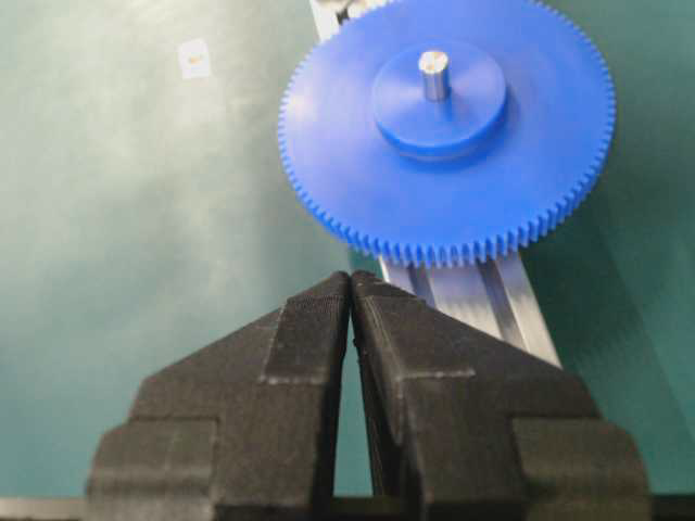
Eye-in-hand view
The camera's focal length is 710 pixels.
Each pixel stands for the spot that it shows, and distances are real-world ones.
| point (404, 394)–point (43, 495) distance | 11.4 inches |
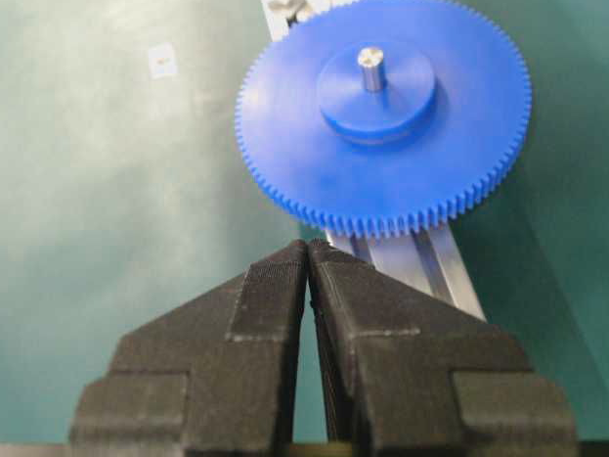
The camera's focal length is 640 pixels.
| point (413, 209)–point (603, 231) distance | 4.2 inches |
